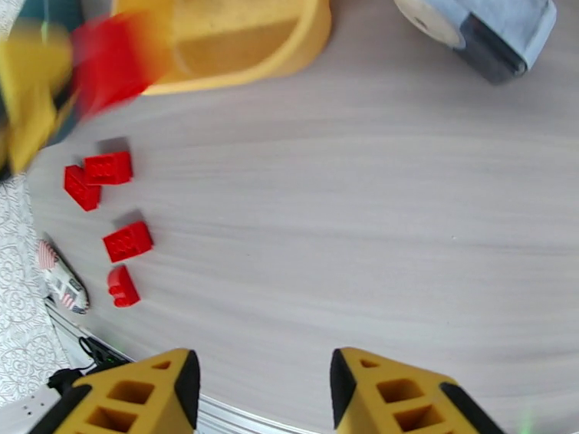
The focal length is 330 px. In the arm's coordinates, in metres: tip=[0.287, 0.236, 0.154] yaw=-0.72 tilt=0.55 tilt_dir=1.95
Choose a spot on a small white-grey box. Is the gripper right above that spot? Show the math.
Small white-grey box: at (475, 14)
Where the gripper would land: (373, 233)
Offset right in the image ≈ 0.061 m
Offset up in the image ≈ 0.129 m
Image right, in the arm's axes = (cos(yaw), sin(yaw)) = (cos(-0.72), sin(-0.72)) = (0.752, -0.659)
Image up, in the arm's axes = (-sin(yaw), cos(yaw)) = (0.659, 0.752)
Move = offset right × image right + offset up × image up = 0.061 × (0.752, -0.659) + 0.129 × (0.659, 0.752) = (0.131, 0.057) m
Goal = tip + move = (0.287, 0.236) + (0.131, 0.057) = (0.418, 0.293) m
Distance to move = √(0.131² + 0.057²) = 0.143 m
Lined up (within 0.02 m)? 0.143 ≥ 0.02, so no
